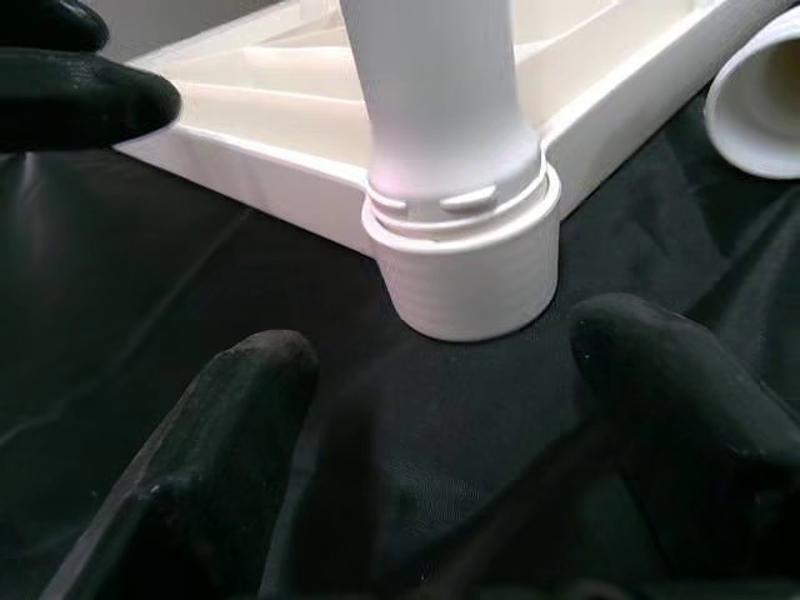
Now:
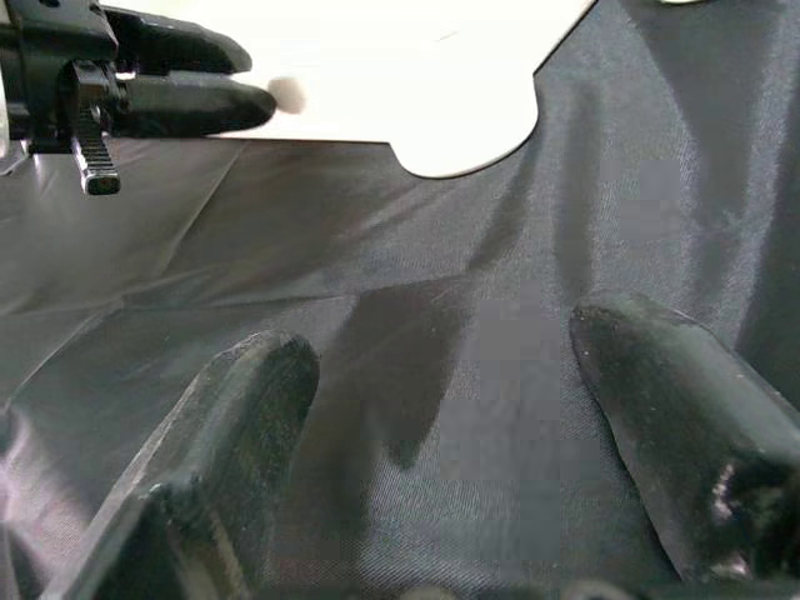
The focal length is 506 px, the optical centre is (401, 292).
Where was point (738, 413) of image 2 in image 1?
on the gripper
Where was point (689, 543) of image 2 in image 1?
on the gripper
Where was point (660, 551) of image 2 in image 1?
on the gripper
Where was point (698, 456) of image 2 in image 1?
on the gripper
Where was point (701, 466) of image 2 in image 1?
on the gripper
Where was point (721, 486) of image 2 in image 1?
on the gripper
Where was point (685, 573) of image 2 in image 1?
on the gripper
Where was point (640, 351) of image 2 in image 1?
on the gripper
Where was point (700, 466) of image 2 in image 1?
on the gripper
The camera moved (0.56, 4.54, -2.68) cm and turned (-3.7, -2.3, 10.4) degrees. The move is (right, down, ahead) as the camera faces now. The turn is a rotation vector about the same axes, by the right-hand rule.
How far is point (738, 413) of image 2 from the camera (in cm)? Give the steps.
Match in image 1: it moves with the camera, so can't triangulate
Estimated depth ≈ 6.0 cm
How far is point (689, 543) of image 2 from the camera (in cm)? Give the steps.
Match in image 1: it moves with the camera, so can't triangulate
Estimated depth ≈ 6.7 cm
